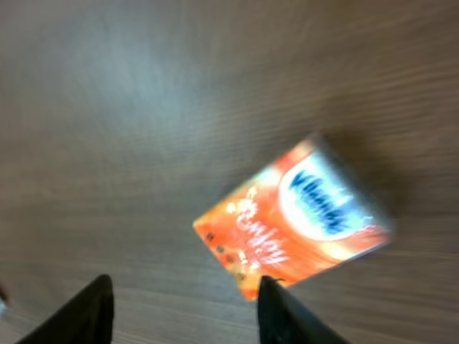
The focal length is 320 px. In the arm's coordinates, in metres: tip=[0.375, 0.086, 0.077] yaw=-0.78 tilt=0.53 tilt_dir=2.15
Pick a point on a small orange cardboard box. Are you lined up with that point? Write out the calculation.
Small orange cardboard box: pixel (296, 219)
Going straight down, the gripper lands at: (251, 213)
Offset right in the image ≈ 0.019 m
Offset up in the image ≈ 0.002 m
Image right, in the arm's axes = (cos(yaw), sin(yaw)) = (cos(-0.78), sin(-0.78)) = (0.711, -0.703)
Image up, in the arm's axes = (-sin(yaw), cos(yaw)) = (0.703, 0.711)
Move = offset right × image right + offset up × image up = 0.019 × (0.711, -0.703) + 0.002 × (0.703, 0.711) = (0.015, -0.012) m
Goal = tip + move = (0.375, 0.086) + (0.015, -0.012) = (0.390, 0.074) m
Distance to move = √(0.015² + (-0.012)²) = 0.019 m
Lined up (within 0.02 m)? 0.019 < 0.02, so yes
